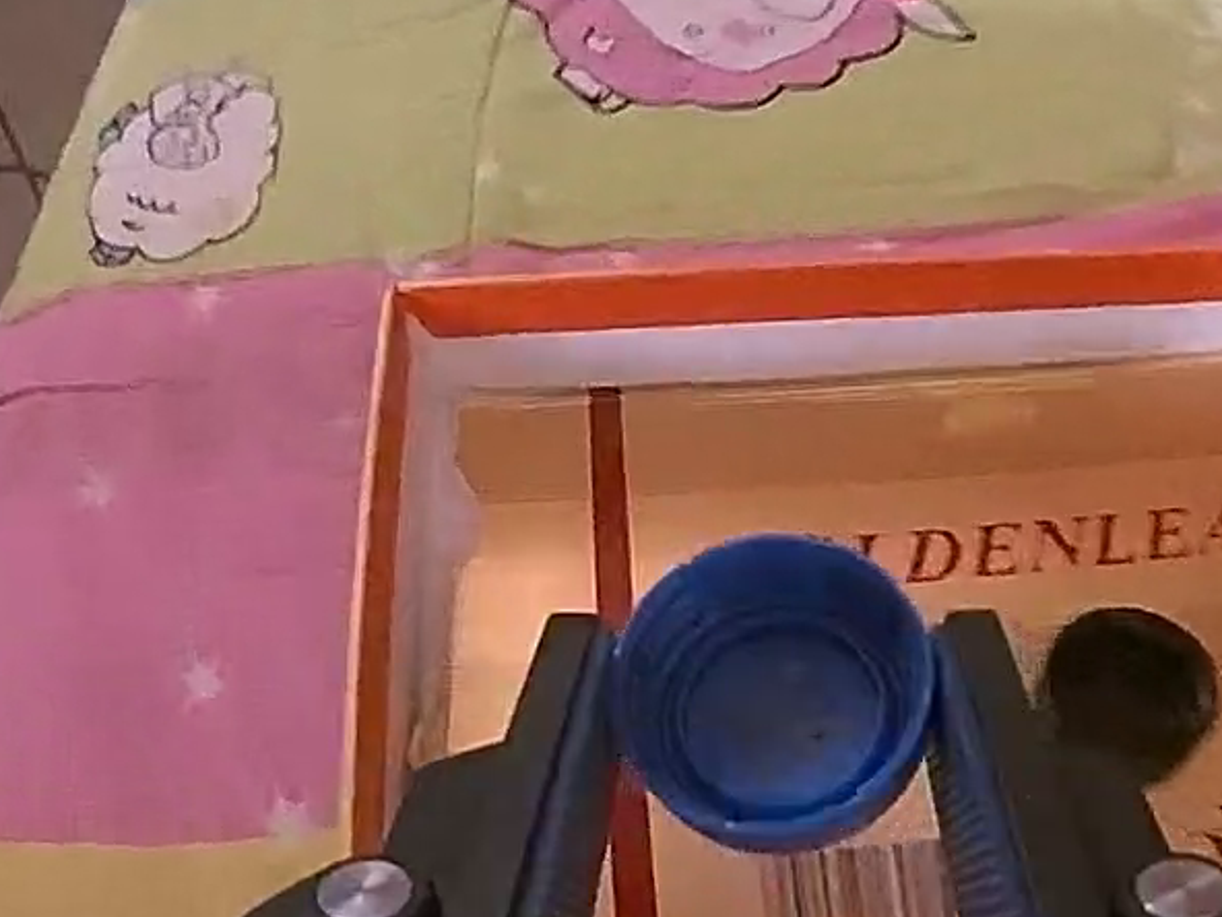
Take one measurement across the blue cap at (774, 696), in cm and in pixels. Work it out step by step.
True size ≈ 3.0 cm
Edge pixels: (774, 535), (774, 851)
Size in the image = 851 - 535 = 316 px
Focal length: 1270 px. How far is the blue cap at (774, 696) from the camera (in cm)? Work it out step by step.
Depth = focal length · true size / size in the image = 1270 · 3.0 / 316 = 12.1 cm
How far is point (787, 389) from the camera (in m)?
0.250
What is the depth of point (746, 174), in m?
0.299
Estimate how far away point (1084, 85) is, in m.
0.329
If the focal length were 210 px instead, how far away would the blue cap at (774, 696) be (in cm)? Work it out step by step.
Depth = focal length · true size / size in the image = 210 · 3.0 / 316 = 2.0 cm
